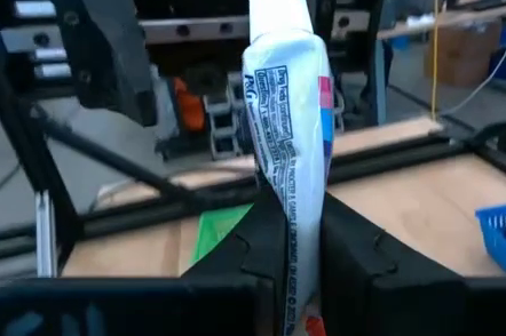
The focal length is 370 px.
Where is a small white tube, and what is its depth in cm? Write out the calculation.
Position in the image: (289, 80)
Edges: (257, 155), (331, 146)
Size in pixels = sqrt((331 - 257)**2 + (155 - 146)**2) = 75 px
Actual size ~ 1.7 cm
Depth = focal length * actual size / size in pixels = 370 * 1.7 / 75 = 8.4 cm
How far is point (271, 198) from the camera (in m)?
0.096
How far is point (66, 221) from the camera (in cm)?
60.8
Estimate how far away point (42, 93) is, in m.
0.172
